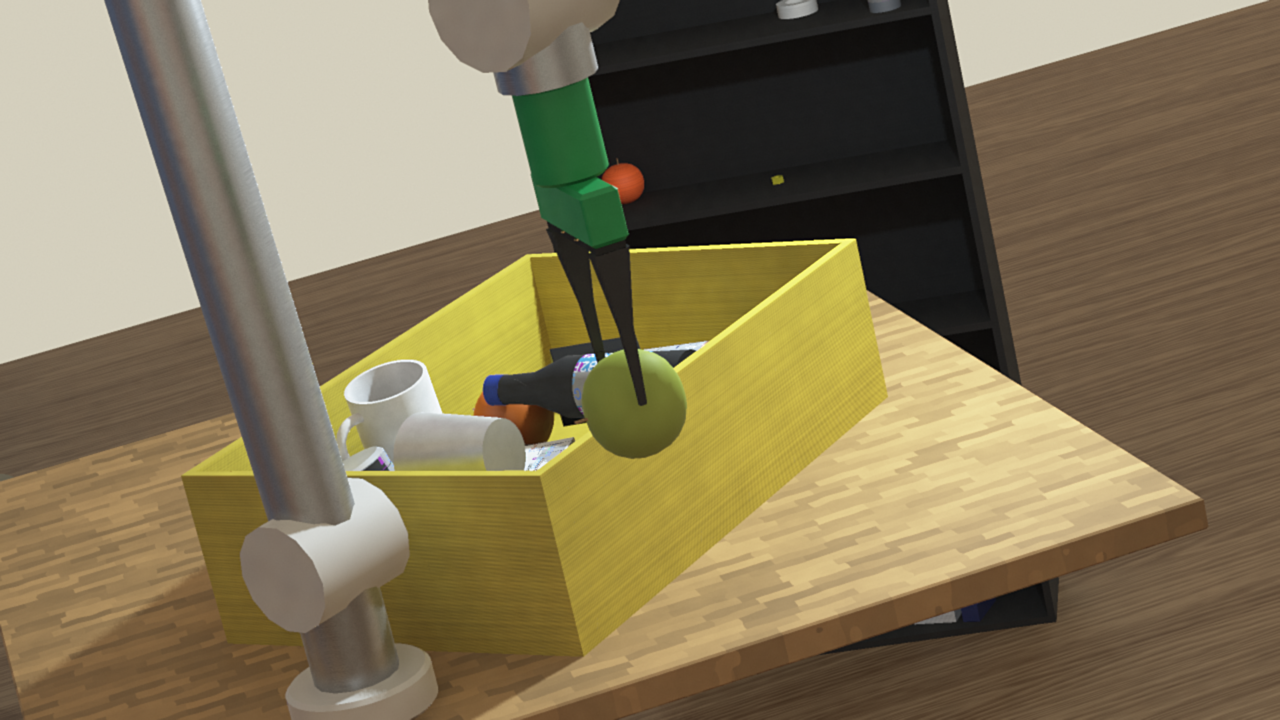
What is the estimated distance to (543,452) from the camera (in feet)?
9.617

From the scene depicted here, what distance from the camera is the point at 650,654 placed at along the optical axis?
266.7 cm

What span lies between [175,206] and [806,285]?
28.83 inches

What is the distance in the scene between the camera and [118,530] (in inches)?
129.86

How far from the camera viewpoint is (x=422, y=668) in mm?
2658

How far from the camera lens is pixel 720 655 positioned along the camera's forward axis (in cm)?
263.8

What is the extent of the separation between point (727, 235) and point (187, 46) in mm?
2307

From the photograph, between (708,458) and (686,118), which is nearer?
(708,458)

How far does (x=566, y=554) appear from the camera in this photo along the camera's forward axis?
267.6cm

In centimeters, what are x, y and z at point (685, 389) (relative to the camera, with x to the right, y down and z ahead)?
(4.1, 2.7, 284.2)

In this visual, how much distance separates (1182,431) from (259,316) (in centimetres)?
305.9

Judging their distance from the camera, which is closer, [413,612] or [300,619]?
[300,619]

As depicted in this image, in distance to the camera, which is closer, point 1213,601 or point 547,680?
point 547,680

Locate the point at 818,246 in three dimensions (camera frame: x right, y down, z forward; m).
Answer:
(0.179, -0.114, 3.130)

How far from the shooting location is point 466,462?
277.9 cm

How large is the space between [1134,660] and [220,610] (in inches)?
77.44

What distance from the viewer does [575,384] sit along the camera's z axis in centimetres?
294.1

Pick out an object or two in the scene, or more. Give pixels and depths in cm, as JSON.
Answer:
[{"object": "cup", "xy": [458, 444], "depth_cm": 278.4}]
